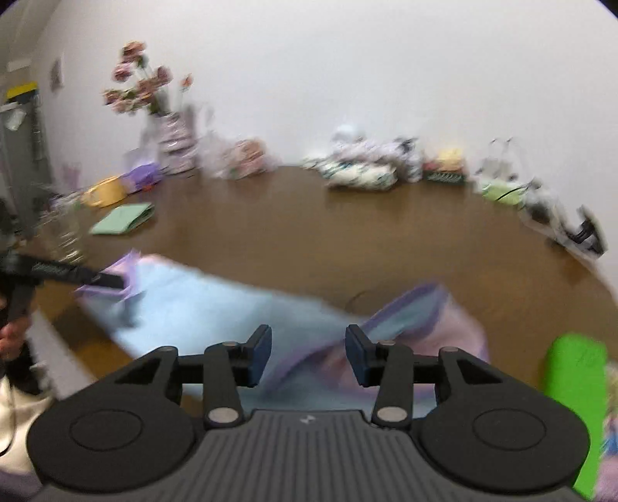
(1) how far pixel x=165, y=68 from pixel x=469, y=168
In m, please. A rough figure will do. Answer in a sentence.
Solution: Pixel x=165, y=68 and pixel x=469, y=168 sit about 1.01 m from each other.
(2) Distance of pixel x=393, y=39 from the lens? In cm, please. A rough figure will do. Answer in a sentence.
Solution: The camera sees pixel x=393, y=39 at a depth of 56 cm.
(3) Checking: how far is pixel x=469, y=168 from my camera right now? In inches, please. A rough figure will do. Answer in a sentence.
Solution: In this image, the depth of pixel x=469, y=168 is roughly 26 in.
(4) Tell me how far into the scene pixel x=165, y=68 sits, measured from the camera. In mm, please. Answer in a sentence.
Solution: Seen from the camera, pixel x=165, y=68 lies at a depth of 728 mm.
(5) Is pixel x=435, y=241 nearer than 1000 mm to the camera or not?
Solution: Yep.
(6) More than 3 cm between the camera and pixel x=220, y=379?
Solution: Yep.
